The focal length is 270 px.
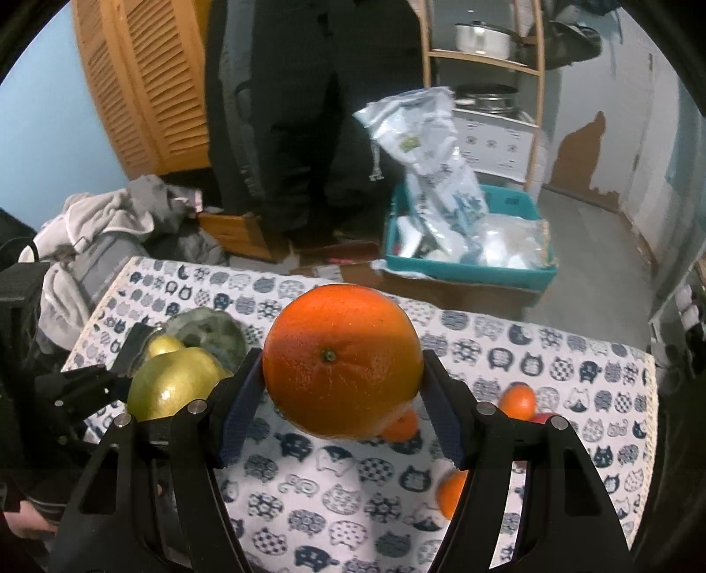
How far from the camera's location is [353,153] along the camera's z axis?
1.779ft

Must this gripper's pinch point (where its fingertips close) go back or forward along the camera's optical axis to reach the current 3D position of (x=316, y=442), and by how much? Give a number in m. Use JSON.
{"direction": "forward", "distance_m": 0.152}

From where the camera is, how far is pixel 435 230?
0.512 m

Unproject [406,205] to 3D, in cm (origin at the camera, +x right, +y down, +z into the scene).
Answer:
(14.7, -18.3, 59.1)

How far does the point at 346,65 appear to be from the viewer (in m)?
0.402

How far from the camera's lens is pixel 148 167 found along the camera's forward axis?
0.820 meters

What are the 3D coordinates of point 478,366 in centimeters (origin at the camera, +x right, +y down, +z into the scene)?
(18.3, 10.8, 31.9)

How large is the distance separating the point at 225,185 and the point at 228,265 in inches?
18.36

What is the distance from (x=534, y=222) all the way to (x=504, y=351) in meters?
0.244

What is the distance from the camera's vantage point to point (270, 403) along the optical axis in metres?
0.310

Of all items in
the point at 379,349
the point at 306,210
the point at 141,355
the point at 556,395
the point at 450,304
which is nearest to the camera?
the point at 379,349

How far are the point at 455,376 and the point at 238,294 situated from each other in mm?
368

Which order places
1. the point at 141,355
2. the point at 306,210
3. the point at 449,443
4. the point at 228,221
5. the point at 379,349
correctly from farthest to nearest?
the point at 228,221
the point at 306,210
the point at 141,355
the point at 379,349
the point at 449,443

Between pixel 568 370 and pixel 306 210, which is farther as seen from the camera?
pixel 306 210

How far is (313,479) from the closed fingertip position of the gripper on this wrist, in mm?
226

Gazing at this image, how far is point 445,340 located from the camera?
0.346 meters

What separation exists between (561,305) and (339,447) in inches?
36.12

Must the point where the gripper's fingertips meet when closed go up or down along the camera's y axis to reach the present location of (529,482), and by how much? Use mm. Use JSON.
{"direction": "down", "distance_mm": 26}

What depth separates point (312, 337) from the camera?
0.095 m

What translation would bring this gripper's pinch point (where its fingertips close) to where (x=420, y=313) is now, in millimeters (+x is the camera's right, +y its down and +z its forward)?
(109, 3, 239)

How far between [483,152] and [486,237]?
10.18 inches

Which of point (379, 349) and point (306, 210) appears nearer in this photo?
point (379, 349)

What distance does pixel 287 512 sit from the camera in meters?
0.224

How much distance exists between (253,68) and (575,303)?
1196mm

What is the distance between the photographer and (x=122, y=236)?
54.3 cm

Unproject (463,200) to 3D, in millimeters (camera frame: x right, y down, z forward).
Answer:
(256, -178, 510)
